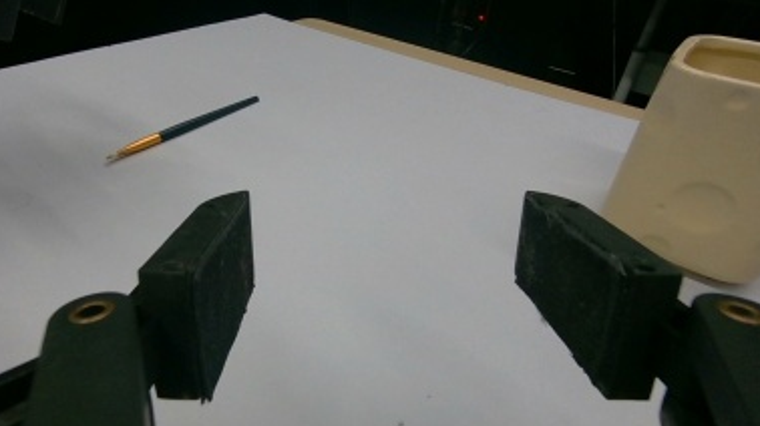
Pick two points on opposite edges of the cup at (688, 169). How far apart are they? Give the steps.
Real size ≈ 12.8 cm
Edge pixels: (688, 39), (688, 270)
Apparent size = 270 - 39 = 231 px
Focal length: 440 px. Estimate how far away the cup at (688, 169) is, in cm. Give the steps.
Distance = focal length * real size / apparent size = 440 * 12.8 / 231 = 24.4 cm
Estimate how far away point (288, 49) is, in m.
0.543
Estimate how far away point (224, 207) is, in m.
0.091
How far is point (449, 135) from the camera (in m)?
0.375
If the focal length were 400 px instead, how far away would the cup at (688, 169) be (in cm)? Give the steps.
Distance = focal length * real size / apparent size = 400 * 12.8 / 231 = 22.2 cm
